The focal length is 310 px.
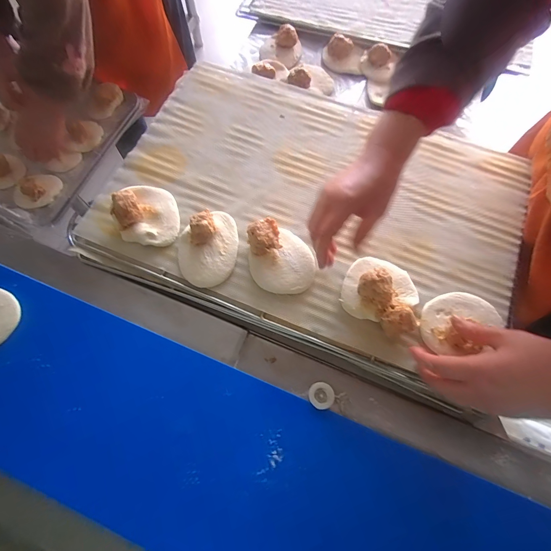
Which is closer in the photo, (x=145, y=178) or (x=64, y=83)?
(x=145, y=178)

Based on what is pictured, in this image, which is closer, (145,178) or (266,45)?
(145,178)

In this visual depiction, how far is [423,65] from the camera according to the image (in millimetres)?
323

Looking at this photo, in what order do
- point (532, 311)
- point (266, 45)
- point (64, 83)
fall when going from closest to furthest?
point (532, 311), point (64, 83), point (266, 45)

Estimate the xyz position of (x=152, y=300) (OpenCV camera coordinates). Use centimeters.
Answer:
(-16.8, 3.5, 42.0)

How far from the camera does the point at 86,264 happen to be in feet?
1.421

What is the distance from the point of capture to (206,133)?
503 mm

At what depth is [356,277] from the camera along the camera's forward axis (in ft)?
1.350

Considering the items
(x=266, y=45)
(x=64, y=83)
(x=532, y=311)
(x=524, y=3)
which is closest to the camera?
(x=524, y=3)

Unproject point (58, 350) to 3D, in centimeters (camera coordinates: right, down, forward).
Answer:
(-28.1, 9.7, 39.8)

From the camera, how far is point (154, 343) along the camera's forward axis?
1.569 ft

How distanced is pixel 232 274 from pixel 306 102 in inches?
13.36

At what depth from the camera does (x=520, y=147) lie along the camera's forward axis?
525mm

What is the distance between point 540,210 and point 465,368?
0.255m

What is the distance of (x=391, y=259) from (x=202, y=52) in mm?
1910

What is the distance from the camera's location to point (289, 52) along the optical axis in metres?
0.625

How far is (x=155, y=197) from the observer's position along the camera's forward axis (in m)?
0.454

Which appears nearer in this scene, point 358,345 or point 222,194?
point 358,345

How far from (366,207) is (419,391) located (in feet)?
0.774

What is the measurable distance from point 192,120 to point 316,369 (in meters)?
0.441

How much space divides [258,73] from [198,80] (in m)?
0.111

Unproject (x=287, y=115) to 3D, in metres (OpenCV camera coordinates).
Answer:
(0.020, -0.271, 0.521)

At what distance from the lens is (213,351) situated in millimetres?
397
